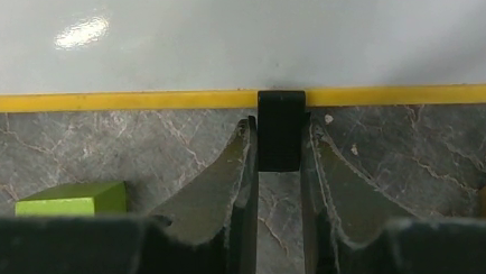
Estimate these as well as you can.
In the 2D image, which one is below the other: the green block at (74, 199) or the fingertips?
the green block at (74, 199)
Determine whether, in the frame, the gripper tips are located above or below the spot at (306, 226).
above
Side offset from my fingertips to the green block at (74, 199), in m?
left by 0.062 m
